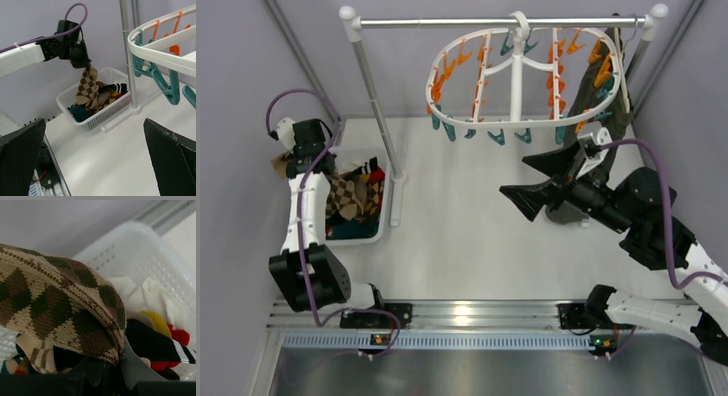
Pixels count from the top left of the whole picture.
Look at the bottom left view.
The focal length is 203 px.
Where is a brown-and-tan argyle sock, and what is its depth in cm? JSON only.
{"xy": [37, 297], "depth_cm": 9.1}
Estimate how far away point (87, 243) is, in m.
0.389
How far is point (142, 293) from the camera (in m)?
0.336
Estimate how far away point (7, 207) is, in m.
0.185
